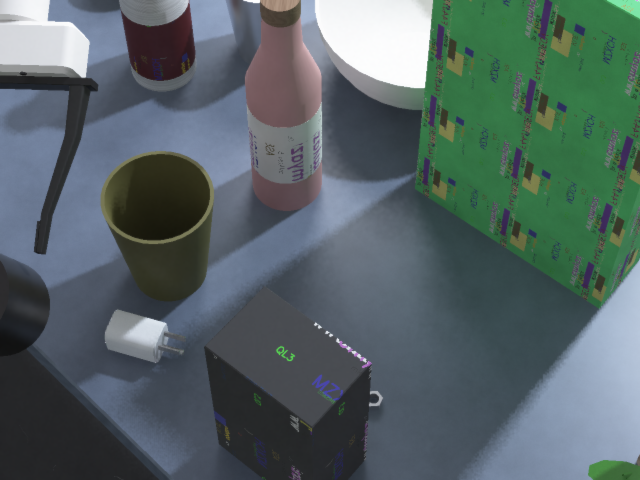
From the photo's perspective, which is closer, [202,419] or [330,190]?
[202,419]

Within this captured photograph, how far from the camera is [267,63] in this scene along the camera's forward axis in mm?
1026

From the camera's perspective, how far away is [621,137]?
94.1 centimetres

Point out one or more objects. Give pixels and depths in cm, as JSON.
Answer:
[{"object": "box", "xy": [288, 393], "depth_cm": 89.3}, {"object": "cup", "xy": [161, 212], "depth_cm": 111.5}]

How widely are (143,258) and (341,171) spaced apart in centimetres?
22.2

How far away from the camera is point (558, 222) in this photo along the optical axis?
1.06 m

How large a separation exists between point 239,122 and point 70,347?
26.2 centimetres

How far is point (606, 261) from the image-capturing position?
105.5cm

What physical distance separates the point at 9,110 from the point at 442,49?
427mm

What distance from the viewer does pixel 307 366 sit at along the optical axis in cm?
90.4

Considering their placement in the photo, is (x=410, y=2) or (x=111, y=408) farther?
(x=410, y=2)

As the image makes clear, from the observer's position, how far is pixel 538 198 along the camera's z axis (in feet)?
3.47

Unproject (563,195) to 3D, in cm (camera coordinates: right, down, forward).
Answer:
(18.5, -3.4, 103.4)

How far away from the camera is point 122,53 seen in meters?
1.26

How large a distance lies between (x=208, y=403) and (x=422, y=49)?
403 mm

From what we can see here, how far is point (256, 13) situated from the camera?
3.859ft

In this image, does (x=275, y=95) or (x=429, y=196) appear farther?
(x=429, y=196)

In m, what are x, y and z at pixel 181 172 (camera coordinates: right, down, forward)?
(-0.109, -0.053, 1.075)
